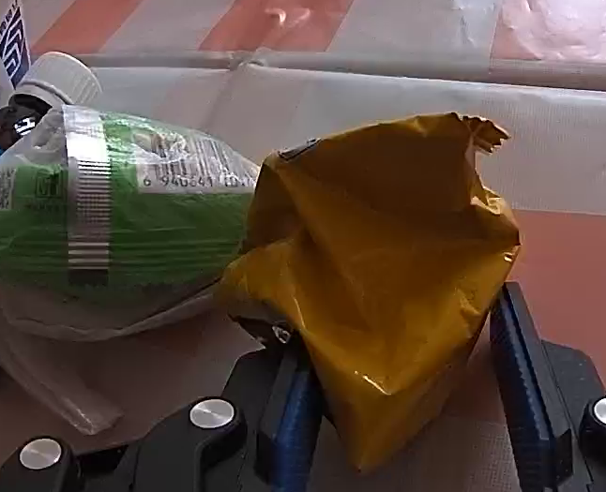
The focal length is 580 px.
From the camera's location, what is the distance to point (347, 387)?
0.10 m

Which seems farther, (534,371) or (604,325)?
(604,325)

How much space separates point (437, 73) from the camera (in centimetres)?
17.1

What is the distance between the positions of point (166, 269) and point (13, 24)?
12.2 centimetres

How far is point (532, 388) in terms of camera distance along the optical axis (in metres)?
0.08

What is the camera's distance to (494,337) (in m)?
0.10

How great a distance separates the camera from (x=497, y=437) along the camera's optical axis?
11.3 centimetres

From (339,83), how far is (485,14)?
2.24 inches

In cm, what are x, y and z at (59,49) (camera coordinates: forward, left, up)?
(25.3, 12.2, 9.0)

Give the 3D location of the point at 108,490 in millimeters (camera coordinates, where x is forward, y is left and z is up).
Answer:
(75, 29, -35)

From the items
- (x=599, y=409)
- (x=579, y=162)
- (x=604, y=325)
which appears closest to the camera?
(x=599, y=409)

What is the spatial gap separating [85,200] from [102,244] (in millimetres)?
10

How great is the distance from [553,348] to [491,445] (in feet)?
0.11

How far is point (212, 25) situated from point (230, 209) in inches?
4.75

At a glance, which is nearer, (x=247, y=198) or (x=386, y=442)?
(x=386, y=442)

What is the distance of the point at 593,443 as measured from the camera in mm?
71

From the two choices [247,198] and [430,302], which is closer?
[430,302]

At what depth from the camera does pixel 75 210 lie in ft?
0.39

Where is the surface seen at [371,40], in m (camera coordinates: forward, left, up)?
(0.188, -0.023, 0.070)

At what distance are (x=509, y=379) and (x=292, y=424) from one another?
0.04 metres

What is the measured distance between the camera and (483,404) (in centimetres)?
11.8

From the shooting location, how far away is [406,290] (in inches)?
4.06

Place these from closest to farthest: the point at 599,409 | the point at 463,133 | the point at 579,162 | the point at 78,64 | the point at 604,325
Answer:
the point at 599,409 → the point at 463,133 → the point at 604,325 → the point at 579,162 → the point at 78,64
